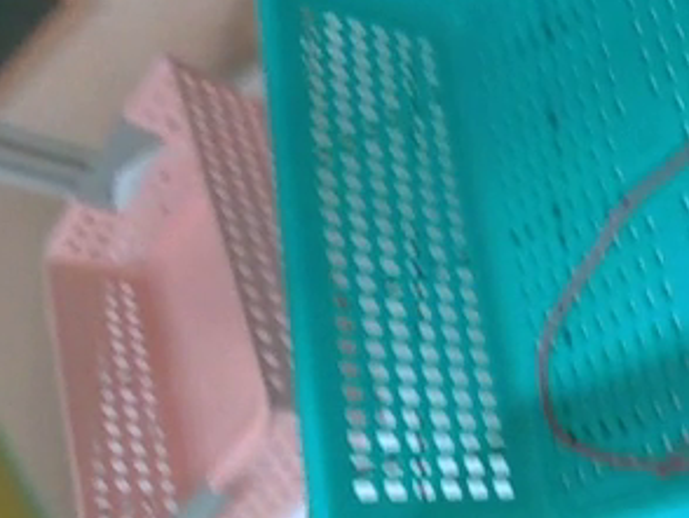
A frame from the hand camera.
(1) Estimate the distance between the camera and pixel (657, 324). Reply in plain English.
Solution: The camera is separated from pixel (657, 324) by 14.7 inches.
(2) I'd like to know which is nearer the camera: pixel (540, 359) or pixel (303, 509). Reply in plain English.
Solution: Between pixel (540, 359) and pixel (303, 509), the one more in the foreground is pixel (540, 359).
(3) I wonder if pixel (537, 467) is further away from the camera than pixel (101, 394). Reply YES or NO.
Solution: NO
